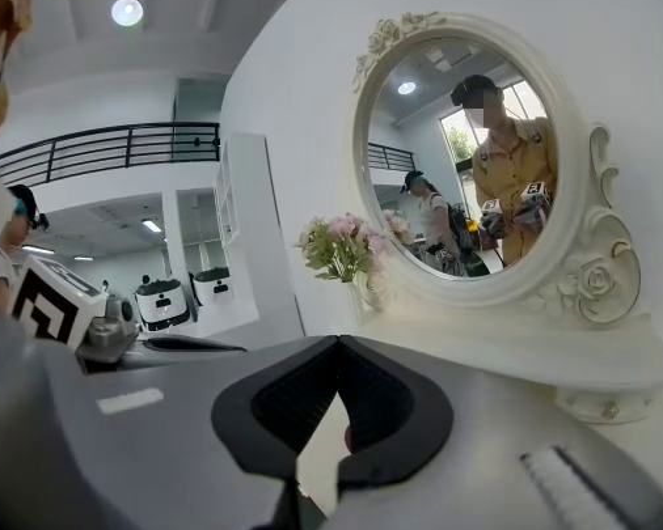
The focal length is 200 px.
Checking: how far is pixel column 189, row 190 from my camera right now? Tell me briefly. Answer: Pixel column 189, row 190 has a depth from the camera of 2492 millimeters.
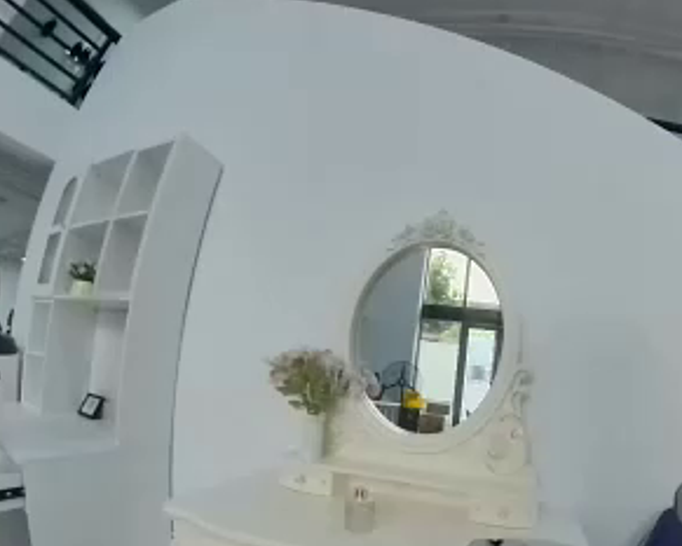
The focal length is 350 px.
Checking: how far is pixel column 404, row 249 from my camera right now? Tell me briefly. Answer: Pixel column 404, row 249 has a depth from the camera of 1078 millimeters.
